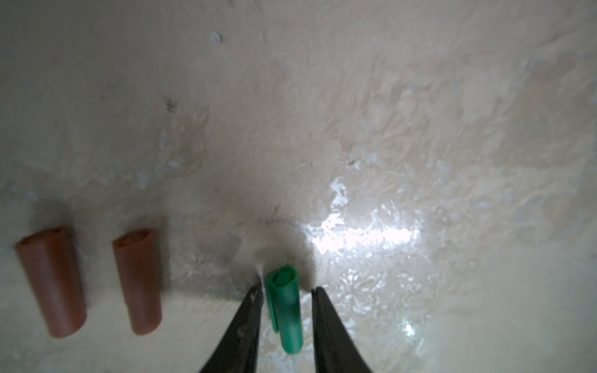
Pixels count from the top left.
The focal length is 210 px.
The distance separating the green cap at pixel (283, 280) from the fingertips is 1.3 cm.
